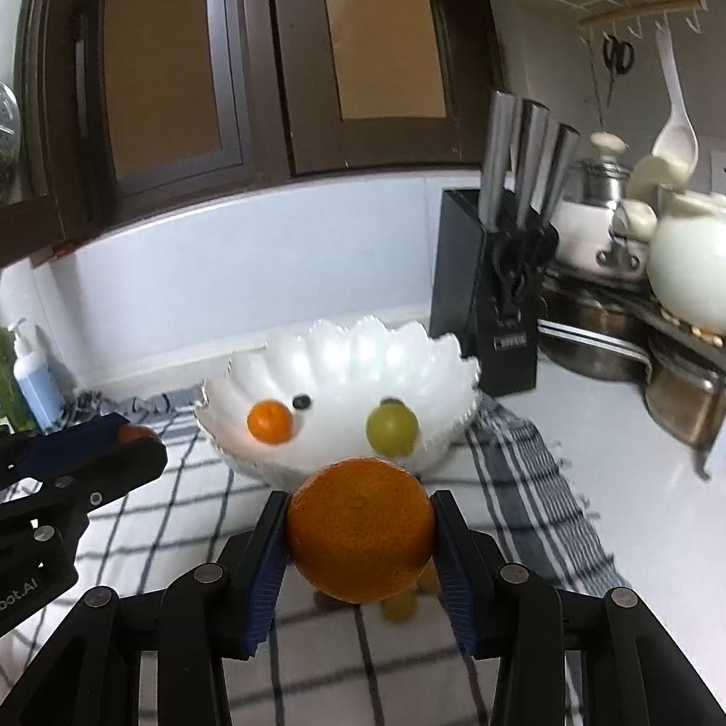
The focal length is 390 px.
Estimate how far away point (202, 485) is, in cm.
35.5
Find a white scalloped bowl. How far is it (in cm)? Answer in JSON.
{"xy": [346, 369], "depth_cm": 48.2}
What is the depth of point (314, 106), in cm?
43.4
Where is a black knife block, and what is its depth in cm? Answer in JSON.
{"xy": [464, 293], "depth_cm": 38.7}
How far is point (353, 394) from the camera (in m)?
0.455
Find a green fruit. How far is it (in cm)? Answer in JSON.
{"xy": [391, 429], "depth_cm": 33.3}
